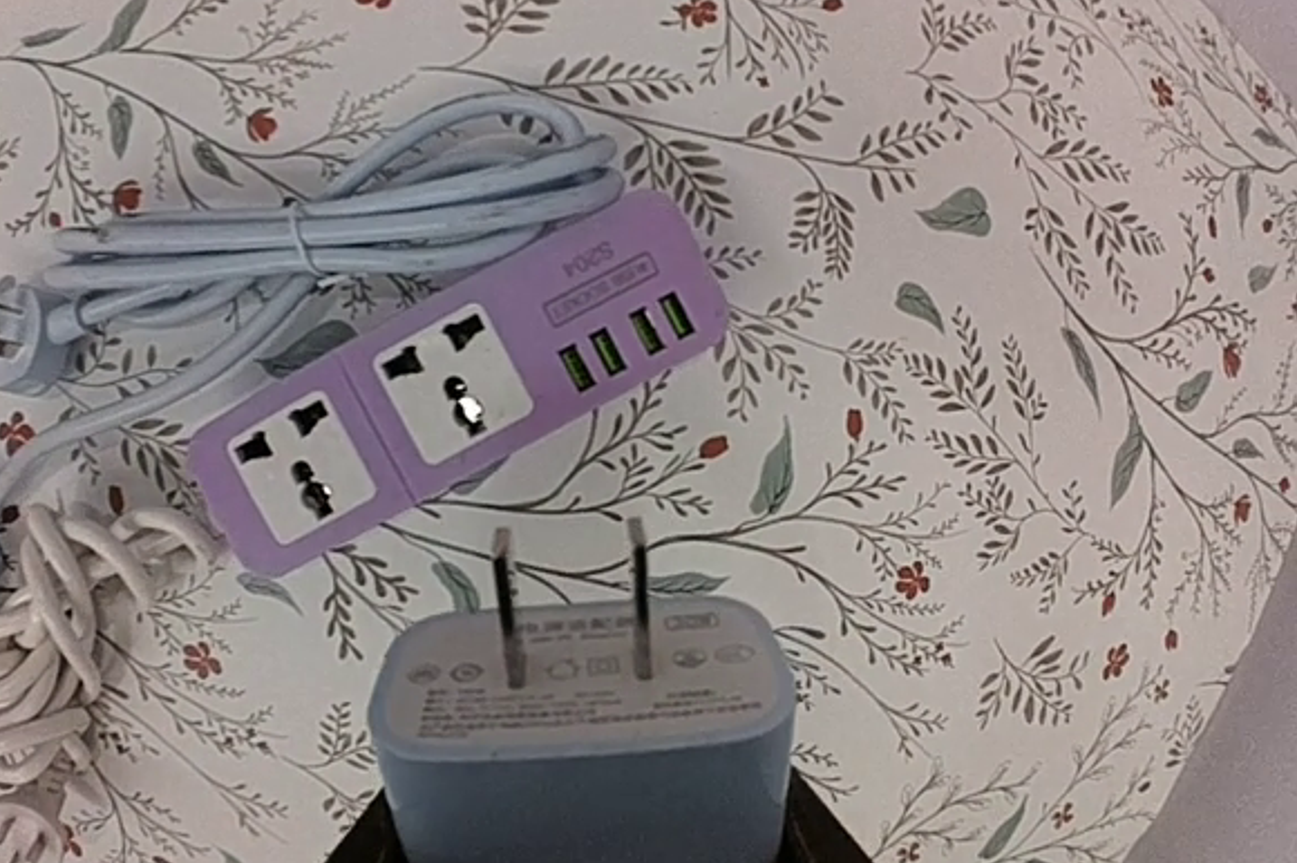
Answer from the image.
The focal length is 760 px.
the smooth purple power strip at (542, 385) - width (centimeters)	4.8
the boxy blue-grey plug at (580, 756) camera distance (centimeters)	6.3
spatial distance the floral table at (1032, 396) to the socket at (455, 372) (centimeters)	21.1
